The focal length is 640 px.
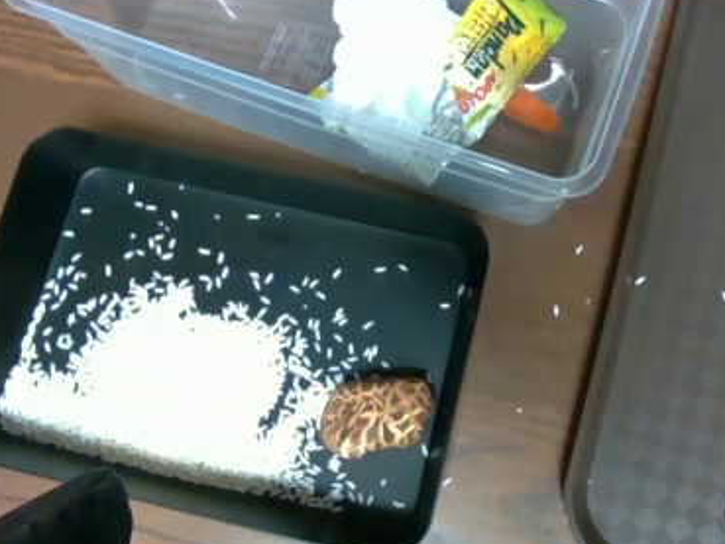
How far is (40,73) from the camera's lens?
17.46 inches

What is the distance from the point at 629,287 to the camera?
36.3 cm

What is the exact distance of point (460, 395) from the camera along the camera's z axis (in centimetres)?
36.5

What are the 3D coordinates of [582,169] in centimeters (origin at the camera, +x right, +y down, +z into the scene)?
(10.4, -4.8, 29.2)

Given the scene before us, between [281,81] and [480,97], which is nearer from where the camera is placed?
[480,97]

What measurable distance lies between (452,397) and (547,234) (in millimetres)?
113

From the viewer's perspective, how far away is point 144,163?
0.41 metres

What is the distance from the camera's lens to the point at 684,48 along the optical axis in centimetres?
38.8

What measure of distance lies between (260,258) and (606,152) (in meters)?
0.21

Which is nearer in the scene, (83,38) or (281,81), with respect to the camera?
(83,38)

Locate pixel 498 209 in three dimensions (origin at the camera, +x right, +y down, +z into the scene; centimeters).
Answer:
(7.9, -3.6, 36.3)

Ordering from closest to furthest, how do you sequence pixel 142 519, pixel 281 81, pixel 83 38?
1. pixel 83 38
2. pixel 142 519
3. pixel 281 81

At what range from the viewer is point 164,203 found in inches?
16.14

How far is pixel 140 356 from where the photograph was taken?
392 millimetres

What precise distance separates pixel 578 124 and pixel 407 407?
0.20 m

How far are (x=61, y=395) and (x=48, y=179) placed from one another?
12.8 centimetres

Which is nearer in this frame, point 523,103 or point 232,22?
point 523,103

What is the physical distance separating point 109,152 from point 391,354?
0.21 metres

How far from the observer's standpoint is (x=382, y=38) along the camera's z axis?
352 mm

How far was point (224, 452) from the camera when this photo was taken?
37.4 centimetres

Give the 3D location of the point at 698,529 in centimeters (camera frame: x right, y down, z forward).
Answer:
(18.7, 14.3, 33.2)

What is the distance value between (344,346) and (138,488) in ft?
0.46

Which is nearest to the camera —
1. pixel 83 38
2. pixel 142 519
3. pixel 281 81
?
pixel 83 38
